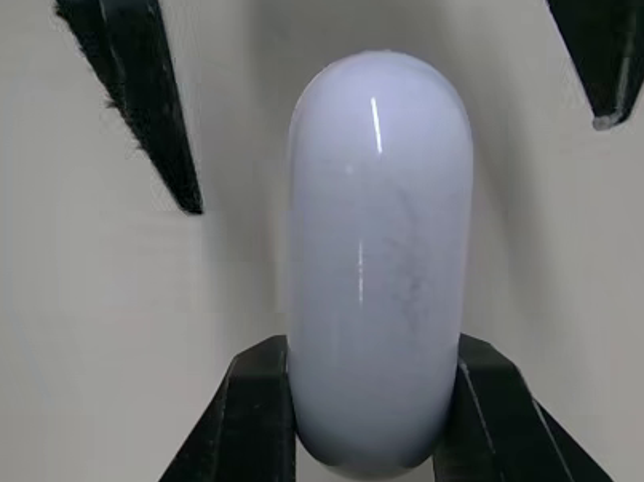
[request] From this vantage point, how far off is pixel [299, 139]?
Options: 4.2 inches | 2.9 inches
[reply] 2.9 inches
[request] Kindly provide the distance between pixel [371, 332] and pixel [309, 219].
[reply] 0.6 inches
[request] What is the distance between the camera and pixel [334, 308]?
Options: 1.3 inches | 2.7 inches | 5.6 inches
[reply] 2.7 inches
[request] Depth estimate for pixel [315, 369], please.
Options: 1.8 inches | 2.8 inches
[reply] 2.8 inches
